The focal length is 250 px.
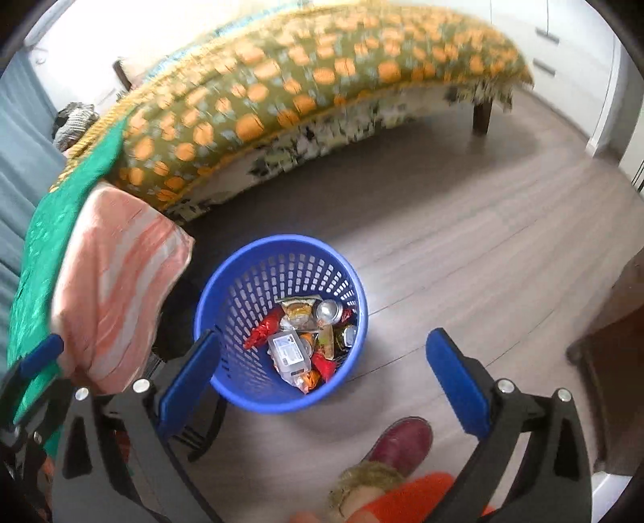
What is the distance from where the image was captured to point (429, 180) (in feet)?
2.212

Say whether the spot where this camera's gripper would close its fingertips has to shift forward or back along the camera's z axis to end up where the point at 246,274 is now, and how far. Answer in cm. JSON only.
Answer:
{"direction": "forward", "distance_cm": 28.4}

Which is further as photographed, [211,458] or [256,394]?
[211,458]

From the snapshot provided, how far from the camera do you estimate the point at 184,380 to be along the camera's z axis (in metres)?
0.074

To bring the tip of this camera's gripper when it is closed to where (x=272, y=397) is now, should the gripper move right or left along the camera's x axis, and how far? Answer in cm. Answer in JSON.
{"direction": "left", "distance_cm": 7.7}

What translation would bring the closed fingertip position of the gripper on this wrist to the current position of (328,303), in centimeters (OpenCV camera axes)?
(1.3, 4.2, 36.2)

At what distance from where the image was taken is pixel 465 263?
54.0 centimetres

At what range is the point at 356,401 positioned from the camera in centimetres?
46.7

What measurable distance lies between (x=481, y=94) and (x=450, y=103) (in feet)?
0.478

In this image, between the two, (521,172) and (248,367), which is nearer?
(248,367)

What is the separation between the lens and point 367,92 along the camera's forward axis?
39.4 cm

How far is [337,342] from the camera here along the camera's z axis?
479 mm

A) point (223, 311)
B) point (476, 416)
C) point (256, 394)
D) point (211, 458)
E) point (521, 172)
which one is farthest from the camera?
point (521, 172)

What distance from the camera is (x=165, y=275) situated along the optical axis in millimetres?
428

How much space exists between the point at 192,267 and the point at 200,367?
0.739m

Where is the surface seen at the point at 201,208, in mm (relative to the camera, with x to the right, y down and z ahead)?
(-329, -153, 605)

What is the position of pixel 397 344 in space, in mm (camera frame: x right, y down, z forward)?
(164, 175, 501)

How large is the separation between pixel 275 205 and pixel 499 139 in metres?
0.912

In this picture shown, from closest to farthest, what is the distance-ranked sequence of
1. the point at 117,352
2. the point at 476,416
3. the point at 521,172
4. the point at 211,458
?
the point at 476,416, the point at 117,352, the point at 211,458, the point at 521,172

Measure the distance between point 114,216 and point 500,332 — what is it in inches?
31.50

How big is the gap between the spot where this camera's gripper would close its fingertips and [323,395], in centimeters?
17.0

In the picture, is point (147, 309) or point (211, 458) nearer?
point (147, 309)

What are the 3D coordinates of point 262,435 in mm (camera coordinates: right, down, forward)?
(-139, 403, 469)

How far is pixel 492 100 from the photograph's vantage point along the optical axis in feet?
1.830

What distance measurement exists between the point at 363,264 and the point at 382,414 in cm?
35.9

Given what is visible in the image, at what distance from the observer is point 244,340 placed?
447 mm

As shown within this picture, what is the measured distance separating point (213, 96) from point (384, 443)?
2.416 feet
